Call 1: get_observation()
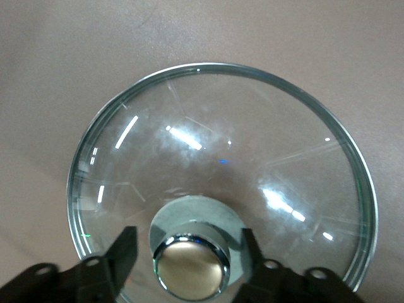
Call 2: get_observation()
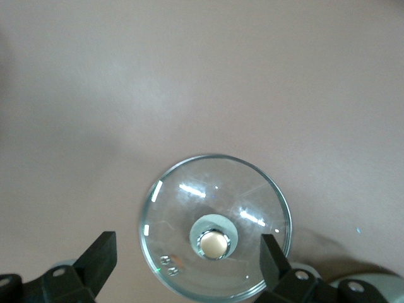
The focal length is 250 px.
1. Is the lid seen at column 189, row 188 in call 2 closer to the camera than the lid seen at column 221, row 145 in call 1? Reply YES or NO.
NO
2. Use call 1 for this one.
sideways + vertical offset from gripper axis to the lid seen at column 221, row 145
Right by 23 millimeters, up by 67 millimeters
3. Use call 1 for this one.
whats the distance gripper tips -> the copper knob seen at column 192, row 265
28 millimeters
